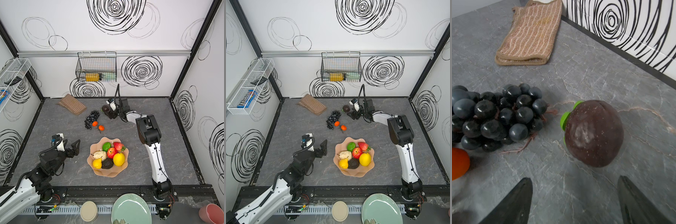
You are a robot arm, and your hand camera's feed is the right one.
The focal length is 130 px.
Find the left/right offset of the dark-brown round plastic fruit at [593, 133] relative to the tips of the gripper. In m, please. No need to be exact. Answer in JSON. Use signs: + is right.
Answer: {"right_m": 0.02}
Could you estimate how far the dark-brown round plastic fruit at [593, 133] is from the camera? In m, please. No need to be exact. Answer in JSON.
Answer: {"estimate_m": 0.10}
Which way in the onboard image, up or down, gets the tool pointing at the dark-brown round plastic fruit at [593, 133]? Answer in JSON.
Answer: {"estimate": "up"}
